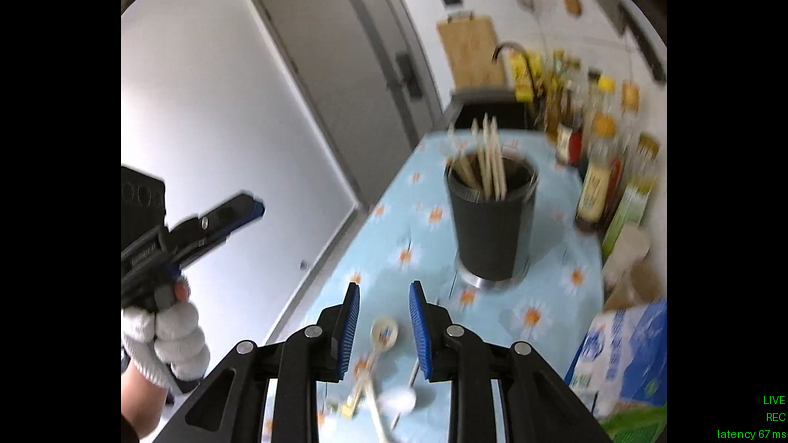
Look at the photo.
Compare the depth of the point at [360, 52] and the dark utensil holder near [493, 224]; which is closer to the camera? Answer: The dark utensil holder near [493, 224].
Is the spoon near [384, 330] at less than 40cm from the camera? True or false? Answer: True.
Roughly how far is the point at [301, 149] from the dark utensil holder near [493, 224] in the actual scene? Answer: 158.4cm.
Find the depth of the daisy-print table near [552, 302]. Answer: 24.2cm.
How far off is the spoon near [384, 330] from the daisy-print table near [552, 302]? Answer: 24.2cm.
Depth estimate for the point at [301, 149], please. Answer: 149.6cm.
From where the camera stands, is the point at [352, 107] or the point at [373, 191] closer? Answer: The point at [352, 107].
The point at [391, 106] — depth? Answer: 123.2cm.
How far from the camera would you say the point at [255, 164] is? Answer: 120.1cm.
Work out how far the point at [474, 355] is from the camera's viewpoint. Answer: 6.4cm.
